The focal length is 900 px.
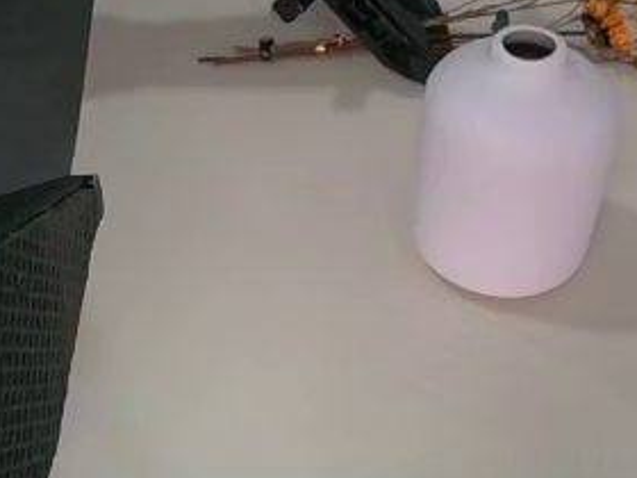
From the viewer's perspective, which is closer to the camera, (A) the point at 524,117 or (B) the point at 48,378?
(B) the point at 48,378

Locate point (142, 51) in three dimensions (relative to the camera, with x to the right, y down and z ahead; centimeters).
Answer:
(-9.0, -9.6, 45.3)

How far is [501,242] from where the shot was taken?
0.32 metres

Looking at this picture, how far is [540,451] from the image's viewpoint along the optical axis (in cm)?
30.3

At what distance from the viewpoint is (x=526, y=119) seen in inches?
11.62

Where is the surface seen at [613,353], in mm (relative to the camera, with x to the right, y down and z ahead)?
(106, 41, 330)

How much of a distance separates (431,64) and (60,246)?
0.35m

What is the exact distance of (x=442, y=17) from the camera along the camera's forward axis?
0.43m

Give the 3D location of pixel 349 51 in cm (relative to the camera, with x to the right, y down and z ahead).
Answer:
(1.6, -9.6, 45.2)

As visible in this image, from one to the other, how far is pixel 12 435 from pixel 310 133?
1.116ft

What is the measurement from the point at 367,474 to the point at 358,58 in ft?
0.74

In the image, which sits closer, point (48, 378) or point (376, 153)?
point (48, 378)

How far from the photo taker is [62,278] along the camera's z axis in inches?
3.50

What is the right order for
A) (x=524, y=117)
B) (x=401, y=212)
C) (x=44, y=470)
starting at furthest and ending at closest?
(x=401, y=212) > (x=524, y=117) > (x=44, y=470)

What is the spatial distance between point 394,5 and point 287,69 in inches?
2.58

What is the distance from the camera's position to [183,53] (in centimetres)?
45.1

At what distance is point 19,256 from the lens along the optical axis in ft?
0.26

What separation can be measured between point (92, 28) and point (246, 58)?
89mm

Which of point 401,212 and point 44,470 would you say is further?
point 401,212

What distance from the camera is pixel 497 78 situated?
29.8 centimetres

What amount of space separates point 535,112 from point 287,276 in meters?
0.12

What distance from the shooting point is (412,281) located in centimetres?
35.2

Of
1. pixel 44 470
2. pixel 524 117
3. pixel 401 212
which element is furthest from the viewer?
pixel 401 212
